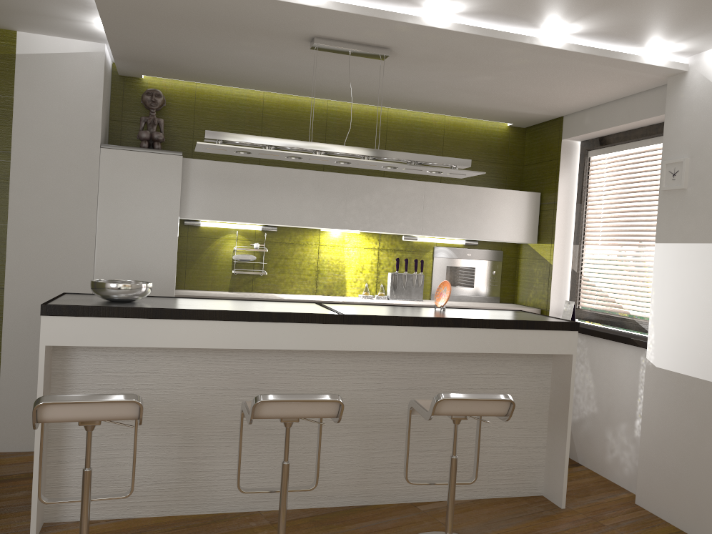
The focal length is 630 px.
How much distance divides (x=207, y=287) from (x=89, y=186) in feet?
3.86

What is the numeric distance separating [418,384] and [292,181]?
1888 millimetres

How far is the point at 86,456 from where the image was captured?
2672 mm

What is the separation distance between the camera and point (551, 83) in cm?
422

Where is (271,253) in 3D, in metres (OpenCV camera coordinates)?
(-0.68, -0.11, 5.09)

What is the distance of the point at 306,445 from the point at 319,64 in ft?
7.82

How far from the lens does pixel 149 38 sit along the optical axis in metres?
3.79

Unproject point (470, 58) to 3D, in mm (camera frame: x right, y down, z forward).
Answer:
(687, -1245, 3793)

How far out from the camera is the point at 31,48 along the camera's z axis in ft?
13.5

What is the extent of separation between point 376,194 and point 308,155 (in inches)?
60.4

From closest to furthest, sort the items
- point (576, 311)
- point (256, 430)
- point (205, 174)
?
point (256, 430) < point (205, 174) < point (576, 311)

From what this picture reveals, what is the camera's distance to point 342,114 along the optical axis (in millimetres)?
5204

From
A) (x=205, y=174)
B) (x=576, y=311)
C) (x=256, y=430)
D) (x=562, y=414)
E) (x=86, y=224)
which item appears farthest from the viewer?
(x=576, y=311)

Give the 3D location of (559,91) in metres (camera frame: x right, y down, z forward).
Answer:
(1.41, -1.22, 4.40)

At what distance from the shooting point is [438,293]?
415 centimetres

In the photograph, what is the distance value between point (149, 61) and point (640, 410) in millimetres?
4008

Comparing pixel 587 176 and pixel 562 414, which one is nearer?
pixel 562 414

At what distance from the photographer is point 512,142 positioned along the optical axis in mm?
5652

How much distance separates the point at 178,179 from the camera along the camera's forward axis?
4422 millimetres

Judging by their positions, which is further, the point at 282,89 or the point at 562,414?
the point at 282,89

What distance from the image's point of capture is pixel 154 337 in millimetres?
3130

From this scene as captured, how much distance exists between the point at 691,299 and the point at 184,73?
3653mm

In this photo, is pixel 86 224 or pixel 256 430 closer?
pixel 256 430
